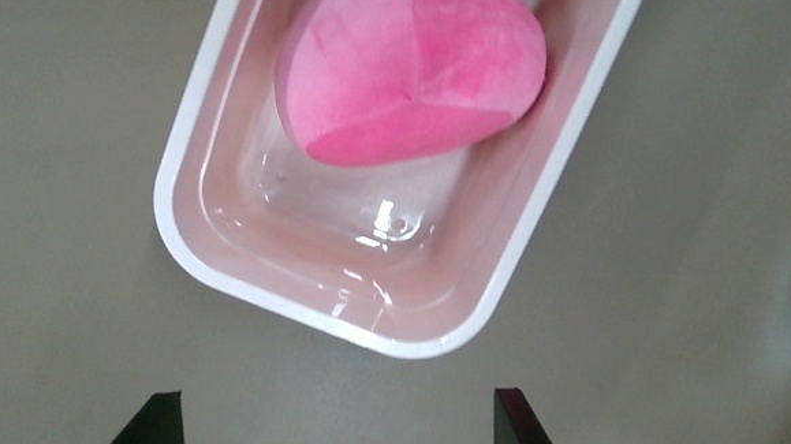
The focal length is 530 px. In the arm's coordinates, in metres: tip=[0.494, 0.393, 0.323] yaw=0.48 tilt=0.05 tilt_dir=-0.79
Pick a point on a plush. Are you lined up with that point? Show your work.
Plush: pixel (414, 53)
Going straight down, the gripper lands at: (352, 213)
Gap right in the picture ≈ 0.043 m
Gap up in the picture ≈ 0.125 m
Picture right, in the arm's axes = (cos(yaw), sin(yaw)) = (cos(0.48), sin(0.48)) = (0.887, 0.462)
Picture up, in the arm's axes = (-sin(yaw), cos(yaw)) = (-0.462, 0.887)
Move = gap right * picture right + gap up * picture up = 0.043 * (0.887, 0.462) + 0.125 * (-0.462, 0.887) = (-0.020, 0.131) m
New position = tip + move = (0.494, 0.393) + (-0.020, 0.131) = (0.474, 0.524) m
Length of the move = sqrt((-0.020)^2 + 0.131^2) = 0.133 m
Lined up (within 0.02 m)? 0.133 >= 0.02, so no
